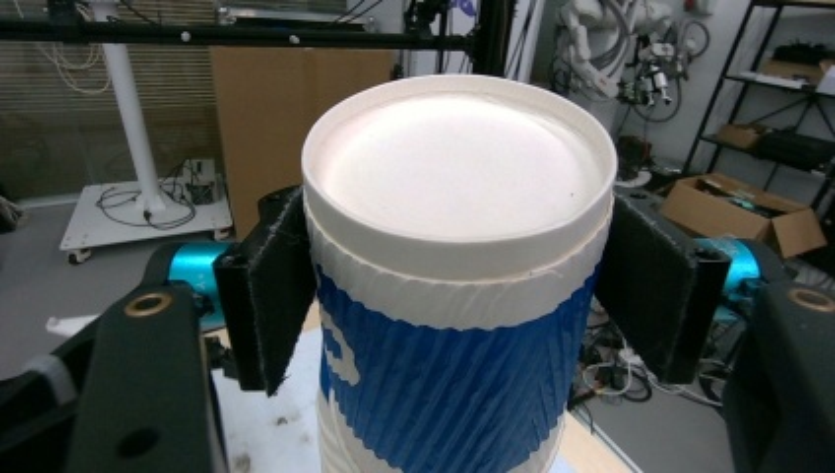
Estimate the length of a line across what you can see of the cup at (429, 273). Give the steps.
True span ≈ 5.5 cm
Endpoints: (316, 273), (593, 273)
Span in the image = 593 - 316 = 277 px
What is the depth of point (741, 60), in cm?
269.8
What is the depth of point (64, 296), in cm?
162.1
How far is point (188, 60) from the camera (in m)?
2.175
